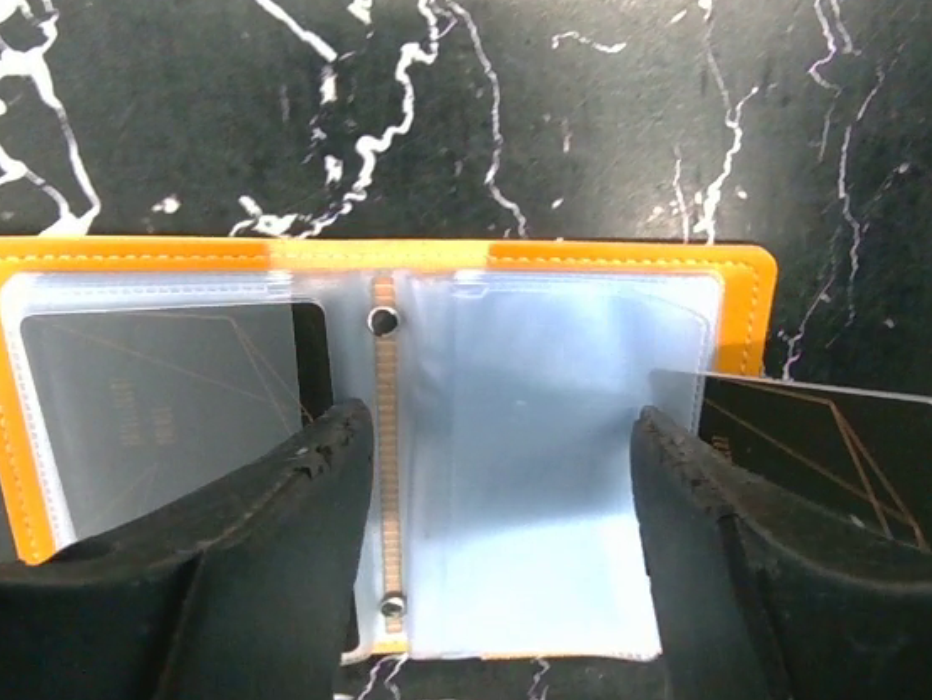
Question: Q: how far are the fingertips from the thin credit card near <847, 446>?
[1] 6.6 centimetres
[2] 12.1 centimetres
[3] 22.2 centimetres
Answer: 1

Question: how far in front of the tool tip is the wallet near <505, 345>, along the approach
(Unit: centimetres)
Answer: 1.0 centimetres.

